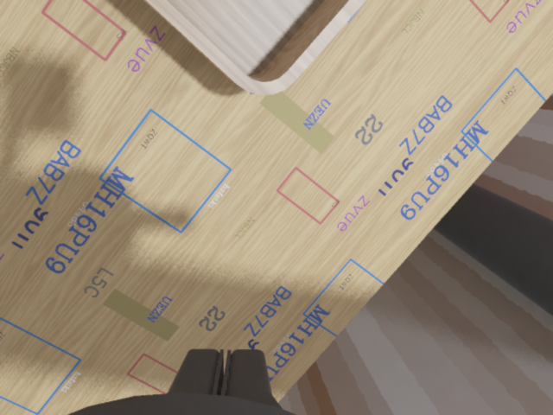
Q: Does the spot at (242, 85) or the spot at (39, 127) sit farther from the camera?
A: The spot at (39, 127)
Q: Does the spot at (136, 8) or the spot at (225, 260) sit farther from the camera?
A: The spot at (225, 260)
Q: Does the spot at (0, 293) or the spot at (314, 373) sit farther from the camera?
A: The spot at (314, 373)
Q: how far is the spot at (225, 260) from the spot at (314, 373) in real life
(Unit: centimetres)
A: About 51.4 centimetres
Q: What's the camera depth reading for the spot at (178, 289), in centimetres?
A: About 39.3 centimetres
